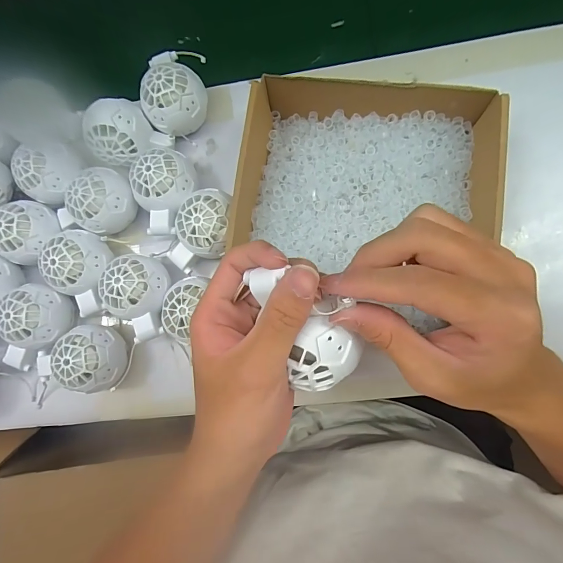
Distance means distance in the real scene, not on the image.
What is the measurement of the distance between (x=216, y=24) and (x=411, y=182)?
0.333m

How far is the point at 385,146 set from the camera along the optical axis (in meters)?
0.320

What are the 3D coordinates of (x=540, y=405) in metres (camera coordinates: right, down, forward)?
(0.142, 0.068, 0.192)

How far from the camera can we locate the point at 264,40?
47.0 centimetres

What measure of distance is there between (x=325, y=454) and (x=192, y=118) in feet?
1.147

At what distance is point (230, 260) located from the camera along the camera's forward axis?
19.7 cm

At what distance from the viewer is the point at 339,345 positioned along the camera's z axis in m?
0.186

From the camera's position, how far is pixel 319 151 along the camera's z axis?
0.330 m

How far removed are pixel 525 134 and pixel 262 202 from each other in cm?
25.9

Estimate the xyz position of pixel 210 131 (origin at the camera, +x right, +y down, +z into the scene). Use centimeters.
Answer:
(-7.5, -15.9, 37.4)

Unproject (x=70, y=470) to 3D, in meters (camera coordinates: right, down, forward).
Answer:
(-0.209, 0.188, 0.349)

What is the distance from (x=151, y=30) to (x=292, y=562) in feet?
1.746

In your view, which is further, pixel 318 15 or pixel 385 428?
pixel 318 15

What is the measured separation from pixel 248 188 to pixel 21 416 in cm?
33.3

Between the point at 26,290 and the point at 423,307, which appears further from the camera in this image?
the point at 26,290

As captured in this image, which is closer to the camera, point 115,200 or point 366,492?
point 366,492

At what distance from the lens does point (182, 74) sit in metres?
0.326

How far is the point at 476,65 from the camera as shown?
344 millimetres

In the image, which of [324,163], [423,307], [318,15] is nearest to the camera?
[423,307]

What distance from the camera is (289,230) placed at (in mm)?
324

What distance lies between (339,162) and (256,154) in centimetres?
7.8

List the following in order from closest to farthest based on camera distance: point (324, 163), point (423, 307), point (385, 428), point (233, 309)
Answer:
point (423, 307)
point (233, 309)
point (324, 163)
point (385, 428)

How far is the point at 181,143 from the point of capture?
1.191ft
